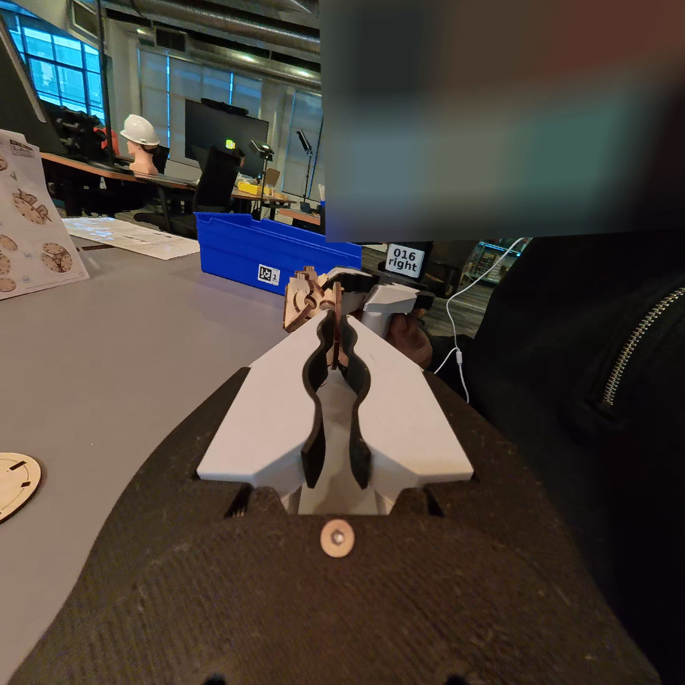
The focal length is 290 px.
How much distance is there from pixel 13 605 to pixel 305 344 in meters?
0.162

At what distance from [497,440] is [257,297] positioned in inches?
18.73

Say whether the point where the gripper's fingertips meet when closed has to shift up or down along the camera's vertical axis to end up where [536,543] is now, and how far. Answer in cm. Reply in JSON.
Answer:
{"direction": "down", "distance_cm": 5.2}

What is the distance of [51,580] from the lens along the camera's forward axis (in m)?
0.127

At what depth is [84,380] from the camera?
23.4 centimetres

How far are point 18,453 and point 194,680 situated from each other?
0.730ft

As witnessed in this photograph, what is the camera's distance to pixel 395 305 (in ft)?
0.666

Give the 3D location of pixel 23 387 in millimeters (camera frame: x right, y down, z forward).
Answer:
(-238, 34, 215)

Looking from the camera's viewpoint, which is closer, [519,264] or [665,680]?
[665,680]

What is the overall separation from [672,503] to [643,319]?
94 mm

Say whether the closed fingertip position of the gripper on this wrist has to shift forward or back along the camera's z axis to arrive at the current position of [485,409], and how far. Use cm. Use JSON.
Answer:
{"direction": "forward", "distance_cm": 10.2}

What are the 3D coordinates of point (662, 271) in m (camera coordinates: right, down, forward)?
(0.186, -0.041, 0.167)

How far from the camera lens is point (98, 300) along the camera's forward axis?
0.355m

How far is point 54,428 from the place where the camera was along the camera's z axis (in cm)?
19.1

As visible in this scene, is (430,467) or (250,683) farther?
(430,467)

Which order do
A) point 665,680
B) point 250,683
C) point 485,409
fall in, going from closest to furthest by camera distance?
point 250,683 → point 665,680 → point 485,409

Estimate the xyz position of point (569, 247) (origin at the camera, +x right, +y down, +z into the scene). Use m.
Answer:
(0.174, -0.072, 0.220)

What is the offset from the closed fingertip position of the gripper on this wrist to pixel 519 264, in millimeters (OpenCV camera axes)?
(164, -58, 113)

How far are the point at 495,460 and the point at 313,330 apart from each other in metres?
0.076

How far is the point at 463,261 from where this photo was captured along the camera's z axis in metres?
2.170

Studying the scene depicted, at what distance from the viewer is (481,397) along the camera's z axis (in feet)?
0.860

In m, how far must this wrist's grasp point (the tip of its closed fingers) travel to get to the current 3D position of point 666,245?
0.195

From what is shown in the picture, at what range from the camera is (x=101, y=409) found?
0.704ft

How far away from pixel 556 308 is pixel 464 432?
7.96 inches

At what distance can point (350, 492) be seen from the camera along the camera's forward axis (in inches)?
8.06

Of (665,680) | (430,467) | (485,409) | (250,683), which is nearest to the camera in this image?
(250,683)

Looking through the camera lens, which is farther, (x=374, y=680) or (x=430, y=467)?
(x=430, y=467)
